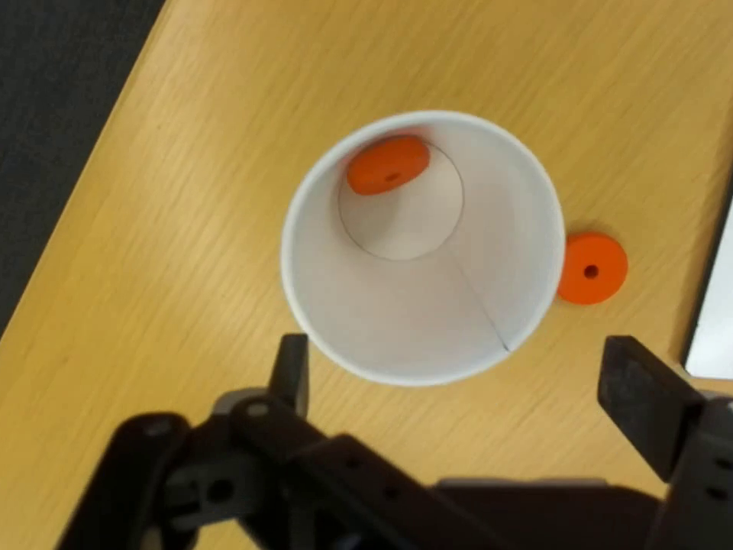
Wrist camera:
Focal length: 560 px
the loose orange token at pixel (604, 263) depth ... 0.27 metres
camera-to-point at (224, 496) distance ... 0.11 metres
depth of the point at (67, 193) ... 1.29 metres
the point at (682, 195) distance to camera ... 0.28 metres
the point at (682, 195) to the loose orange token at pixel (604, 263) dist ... 0.05 metres
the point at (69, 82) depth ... 1.21 metres
